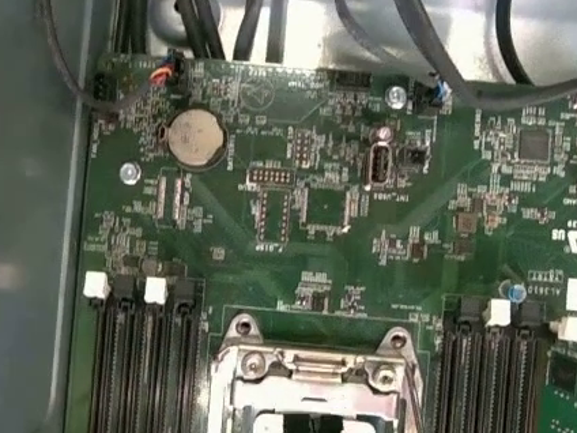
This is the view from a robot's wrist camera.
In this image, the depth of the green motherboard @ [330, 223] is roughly 197 mm.
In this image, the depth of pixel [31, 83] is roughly 159 mm.
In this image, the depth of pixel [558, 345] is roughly 180 mm.
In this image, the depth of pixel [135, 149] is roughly 199 mm.
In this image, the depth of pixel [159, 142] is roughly 194 mm.
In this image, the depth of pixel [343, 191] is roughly 197 mm.
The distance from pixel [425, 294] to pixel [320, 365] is 46 mm.
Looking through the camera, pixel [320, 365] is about 189 mm away.
